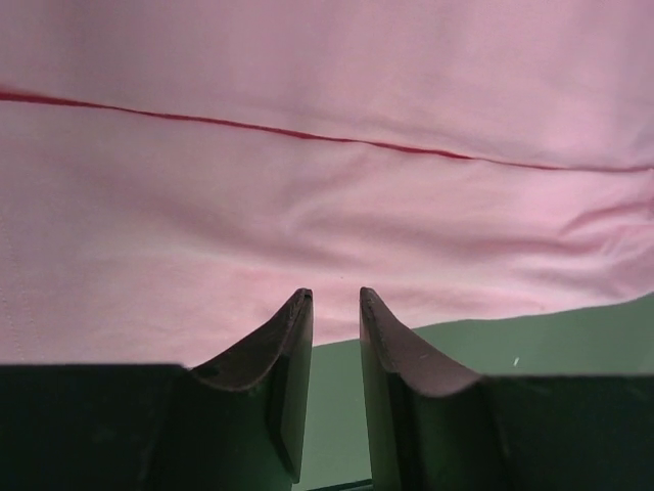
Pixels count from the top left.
Can you tell how far the spot at pixel [190, 249] is from the camera? (Unit: centimetres) Roughly is fine.
Answer:
17
I'm trying to figure out if the spot at pixel [533, 194] or the spot at pixel [389, 85] is closer to the camera. Which?
Answer:
spot at pixel [389, 85]
Say the depth of the spot at pixel [164, 223]. (Unit: centimetres) Roughly is fine.
Answer:
16
Which is nearer in depth, the spot at pixel [180, 419] or the spot at pixel [533, 132]?
Answer:
spot at pixel [180, 419]
depth of the spot at pixel [221, 299]
(Unit: centimetres) Roughly is fine.
Answer:
18
